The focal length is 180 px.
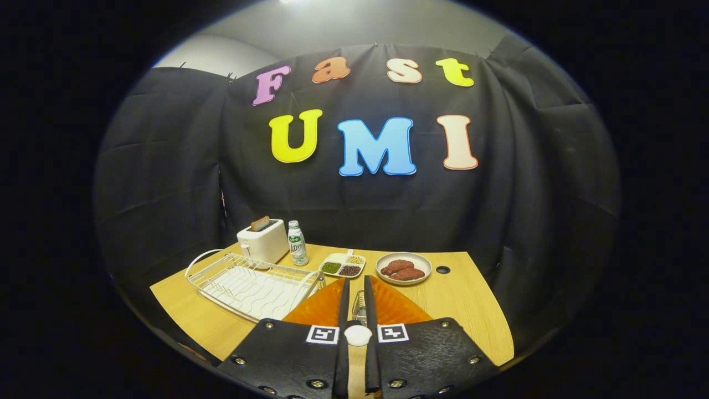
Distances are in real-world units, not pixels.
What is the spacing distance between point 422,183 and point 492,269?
0.701m

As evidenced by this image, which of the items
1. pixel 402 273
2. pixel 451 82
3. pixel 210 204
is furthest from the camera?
pixel 210 204

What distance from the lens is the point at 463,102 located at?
630 mm

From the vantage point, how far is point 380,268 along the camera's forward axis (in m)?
0.612

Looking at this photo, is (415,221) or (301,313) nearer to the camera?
(301,313)

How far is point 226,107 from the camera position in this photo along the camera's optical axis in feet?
2.663

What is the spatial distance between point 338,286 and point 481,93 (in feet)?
3.558

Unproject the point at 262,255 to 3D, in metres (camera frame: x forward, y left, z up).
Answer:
(0.566, 0.351, -0.203)

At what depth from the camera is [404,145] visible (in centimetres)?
73.8

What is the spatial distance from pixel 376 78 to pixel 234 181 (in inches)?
40.80

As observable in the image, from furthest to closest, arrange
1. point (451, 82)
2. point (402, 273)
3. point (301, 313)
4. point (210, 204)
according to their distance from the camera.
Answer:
1. point (210, 204)
2. point (451, 82)
3. point (402, 273)
4. point (301, 313)

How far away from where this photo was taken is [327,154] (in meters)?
0.807

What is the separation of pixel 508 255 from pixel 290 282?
978 millimetres

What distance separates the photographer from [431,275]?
554 millimetres

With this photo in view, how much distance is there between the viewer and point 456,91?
24.54 inches

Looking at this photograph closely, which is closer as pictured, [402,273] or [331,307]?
[331,307]

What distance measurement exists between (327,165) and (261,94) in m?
0.730

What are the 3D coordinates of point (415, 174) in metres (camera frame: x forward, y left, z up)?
(0.755, -0.242, 0.162)

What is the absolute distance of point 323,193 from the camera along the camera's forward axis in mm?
850

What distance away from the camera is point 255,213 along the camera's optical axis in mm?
929

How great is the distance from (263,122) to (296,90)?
27.6cm

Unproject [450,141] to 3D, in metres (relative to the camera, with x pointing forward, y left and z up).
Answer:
(0.688, -0.405, 0.335)

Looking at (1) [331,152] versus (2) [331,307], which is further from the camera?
(1) [331,152]
